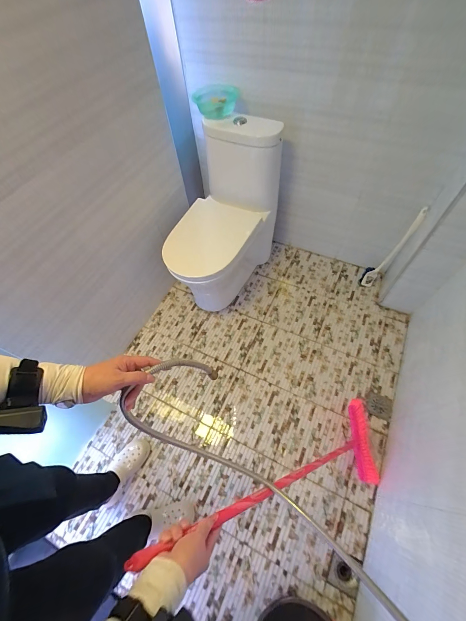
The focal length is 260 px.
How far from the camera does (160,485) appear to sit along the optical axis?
106.1cm

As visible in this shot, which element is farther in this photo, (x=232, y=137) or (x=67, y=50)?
(x=232, y=137)

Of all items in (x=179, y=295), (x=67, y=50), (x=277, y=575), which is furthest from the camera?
(x=179, y=295)

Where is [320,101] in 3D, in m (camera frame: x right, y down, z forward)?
(0.353, -0.844, 1.063)

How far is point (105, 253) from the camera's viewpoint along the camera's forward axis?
1.053 metres

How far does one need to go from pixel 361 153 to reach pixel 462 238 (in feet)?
1.739

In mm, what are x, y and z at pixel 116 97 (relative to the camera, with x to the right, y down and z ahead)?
(-367, -669, 828)

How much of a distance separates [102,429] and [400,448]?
4.048 ft

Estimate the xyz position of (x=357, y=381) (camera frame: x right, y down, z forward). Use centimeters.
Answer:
(57.8, 33.1, 122.2)

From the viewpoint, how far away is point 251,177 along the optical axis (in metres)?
1.234

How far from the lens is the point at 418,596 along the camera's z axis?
2.122 ft

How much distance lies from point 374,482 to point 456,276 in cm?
89.1

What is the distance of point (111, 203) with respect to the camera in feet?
3.311

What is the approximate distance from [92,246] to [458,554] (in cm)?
134.4

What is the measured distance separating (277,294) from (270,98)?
0.899 metres

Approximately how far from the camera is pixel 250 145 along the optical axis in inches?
41.43

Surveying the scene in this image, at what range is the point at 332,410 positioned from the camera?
1.168 metres

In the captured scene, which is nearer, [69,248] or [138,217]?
[69,248]

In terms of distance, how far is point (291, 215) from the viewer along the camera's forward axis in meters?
1.491

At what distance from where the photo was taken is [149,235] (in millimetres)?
1220

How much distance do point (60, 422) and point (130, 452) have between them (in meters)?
0.314

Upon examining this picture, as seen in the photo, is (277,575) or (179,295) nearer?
(277,575)

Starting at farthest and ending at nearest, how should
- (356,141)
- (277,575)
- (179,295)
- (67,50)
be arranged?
1. (179,295)
2. (356,141)
3. (277,575)
4. (67,50)
